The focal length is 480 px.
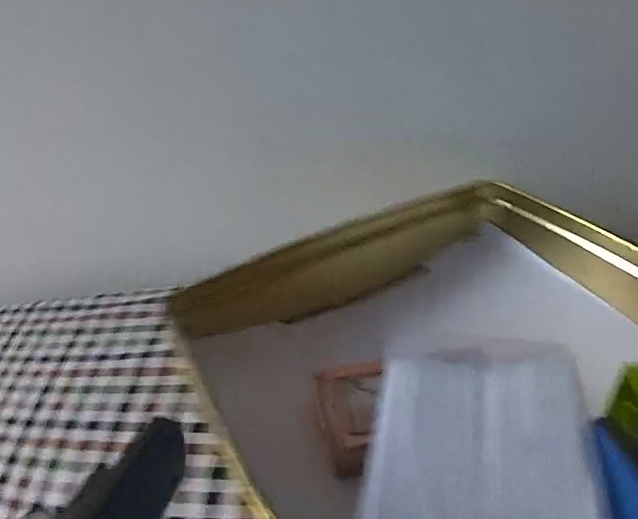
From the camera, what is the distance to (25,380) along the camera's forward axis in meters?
0.21

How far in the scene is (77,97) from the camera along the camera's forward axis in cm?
22.9

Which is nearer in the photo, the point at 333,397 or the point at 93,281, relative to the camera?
the point at 333,397

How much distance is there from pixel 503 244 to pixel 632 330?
8.7 cm

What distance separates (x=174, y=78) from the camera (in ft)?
0.74

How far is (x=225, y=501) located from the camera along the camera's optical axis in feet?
0.50

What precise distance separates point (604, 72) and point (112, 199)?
29.0 centimetres

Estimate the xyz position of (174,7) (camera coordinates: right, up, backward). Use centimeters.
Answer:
(-7.6, 12.4, -20.7)

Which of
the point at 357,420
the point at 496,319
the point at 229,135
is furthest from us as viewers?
the point at 229,135

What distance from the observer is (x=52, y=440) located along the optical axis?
0.579 ft

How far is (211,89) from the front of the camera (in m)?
0.23

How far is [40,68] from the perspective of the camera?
0.22 meters

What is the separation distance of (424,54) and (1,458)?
0.28 m

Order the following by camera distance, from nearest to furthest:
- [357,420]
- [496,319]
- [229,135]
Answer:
1. [357,420]
2. [496,319]
3. [229,135]

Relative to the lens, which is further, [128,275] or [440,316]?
[128,275]

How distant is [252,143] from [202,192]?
40mm

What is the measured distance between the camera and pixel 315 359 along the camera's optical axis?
195 mm

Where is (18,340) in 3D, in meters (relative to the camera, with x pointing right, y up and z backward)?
(-0.178, -0.044, -0.237)

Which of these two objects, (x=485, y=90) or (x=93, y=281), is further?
(x=93, y=281)

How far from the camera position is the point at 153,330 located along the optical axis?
23.5 centimetres

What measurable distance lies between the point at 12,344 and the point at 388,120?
246mm

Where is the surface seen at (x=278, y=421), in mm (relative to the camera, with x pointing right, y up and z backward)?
(-16, -59, -168)

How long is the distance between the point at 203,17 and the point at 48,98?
0.10m
